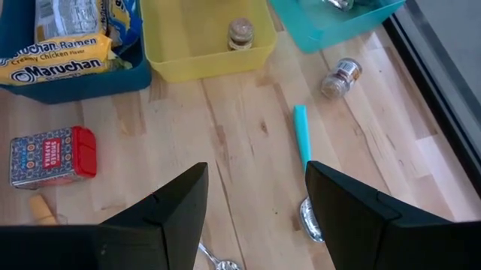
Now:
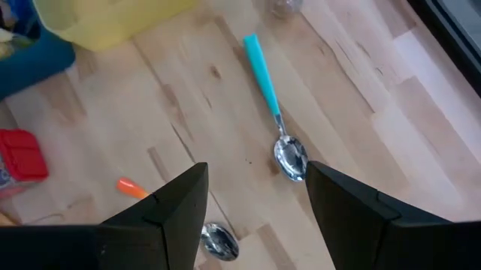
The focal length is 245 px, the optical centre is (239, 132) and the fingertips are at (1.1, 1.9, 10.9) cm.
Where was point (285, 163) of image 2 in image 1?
[309, 223]
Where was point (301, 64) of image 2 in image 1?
[337, 140]
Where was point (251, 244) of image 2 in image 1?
out of view
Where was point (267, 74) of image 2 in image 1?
[307, 140]
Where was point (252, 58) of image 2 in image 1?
[297, 124]
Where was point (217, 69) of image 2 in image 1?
[266, 125]
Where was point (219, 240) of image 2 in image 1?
out of view
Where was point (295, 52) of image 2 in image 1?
[334, 128]
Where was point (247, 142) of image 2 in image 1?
[278, 195]
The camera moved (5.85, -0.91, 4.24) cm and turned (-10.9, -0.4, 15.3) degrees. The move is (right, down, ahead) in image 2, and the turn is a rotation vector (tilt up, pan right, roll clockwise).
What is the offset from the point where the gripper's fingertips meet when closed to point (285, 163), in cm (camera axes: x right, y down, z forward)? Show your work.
Same point in image 1: (309, 223)
Lens distortion: small
Without the rotation = (309, 223) rotated by (10.9, 0.4, -15.3) degrees = (322, 153)
Parallax in x = 322 - 285 = 37 px
Pixels from centre = 322 - 239 = 83 px
Depth = (focal length × move right - pixels from centre × move ahead) / parallax = (245 × 5.85 - 83 × 4.24) / 37 = (1433.25 - 351.92) / 37 = 1081.33 / 37 = 29.2 cm
Right of the camera = (x - centre x) × depth / focal length = (285 - 239) × 29.2 / 245 = 5.5 cm
Down from the camera = (y - centre y) × depth / focal length = (163 - 132) × 29.2 / 245 = 3.7 cm
Offset = (right, down, depth) - fingertips = (5.5, 3.7, 29.2) - (1.1, 1.9, 10.9) = (4.4, 1.8, 18.3) cm
Between the fingers? no
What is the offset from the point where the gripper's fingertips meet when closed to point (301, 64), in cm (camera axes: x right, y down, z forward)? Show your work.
Same point in image 1: (337, 140)
Lens distortion: small
Without the rotation = (337, 140) rotated by (10.9, 0.4, -15.3) degrees = (333, 66)
Parallax in x = 333 - 301 = 32 px
Pixels from centre = 333 - 239 = 94 px
Depth = (focal length × move right - pixels from centre × move ahead) / parallax = (245 × 5.85 - 94 × 4.24) / 32 = (1433.25 - 398.56) / 32 = 1034.69 / 32 = 32.3 cm
Right of the camera = (x - centre x) × depth / focal length = (301 - 239) × 32.3 / 245 = 8.2 cm
Down from the camera = (y - centre y) × depth / focal length = (64 - 132) × 32.3 / 245 = -9.0 cm
Offset = (right, down, depth) - fingertips = (8.2, -9.0, 32.3) - (1.1, 1.9, 10.9) = (7.1, -10.9, 21.4) cm
Between the fingers? no
